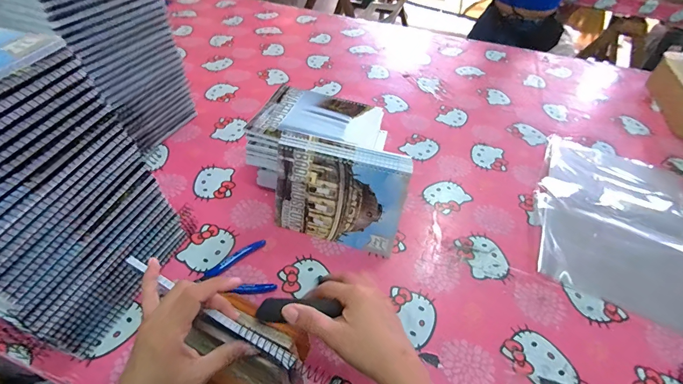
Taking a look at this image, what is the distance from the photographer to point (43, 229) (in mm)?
325

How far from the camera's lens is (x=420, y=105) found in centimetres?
82.3

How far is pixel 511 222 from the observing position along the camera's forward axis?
580 millimetres

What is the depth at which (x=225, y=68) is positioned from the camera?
2.980 ft

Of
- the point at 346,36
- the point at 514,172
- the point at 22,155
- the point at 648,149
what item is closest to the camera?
the point at 22,155

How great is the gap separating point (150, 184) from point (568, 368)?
0.592 meters

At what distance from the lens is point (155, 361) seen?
0.261m

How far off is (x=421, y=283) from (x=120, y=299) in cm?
41.5

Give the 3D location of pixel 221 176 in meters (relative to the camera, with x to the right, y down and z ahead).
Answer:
(-0.227, -0.030, 0.627)

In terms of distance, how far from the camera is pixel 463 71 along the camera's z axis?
3.110ft

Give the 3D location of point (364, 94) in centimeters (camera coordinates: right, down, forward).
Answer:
(5.8, -24.8, 84.5)

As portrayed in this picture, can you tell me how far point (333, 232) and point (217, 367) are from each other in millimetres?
279

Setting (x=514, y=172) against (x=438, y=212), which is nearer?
(x=438, y=212)

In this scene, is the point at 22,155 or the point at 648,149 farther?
the point at 648,149

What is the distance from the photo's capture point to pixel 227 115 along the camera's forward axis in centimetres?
75.1

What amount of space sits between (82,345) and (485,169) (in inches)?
27.64

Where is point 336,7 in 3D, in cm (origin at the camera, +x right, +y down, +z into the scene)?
(-3.5, -126.8, 228.2)

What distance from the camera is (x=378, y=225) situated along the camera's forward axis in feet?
1.674

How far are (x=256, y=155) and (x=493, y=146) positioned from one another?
505mm

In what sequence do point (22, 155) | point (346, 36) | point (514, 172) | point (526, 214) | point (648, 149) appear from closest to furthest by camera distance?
point (22, 155)
point (526, 214)
point (514, 172)
point (648, 149)
point (346, 36)

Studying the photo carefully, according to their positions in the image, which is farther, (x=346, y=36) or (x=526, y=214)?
(x=346, y=36)

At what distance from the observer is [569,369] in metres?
0.423

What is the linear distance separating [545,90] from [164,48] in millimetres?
917
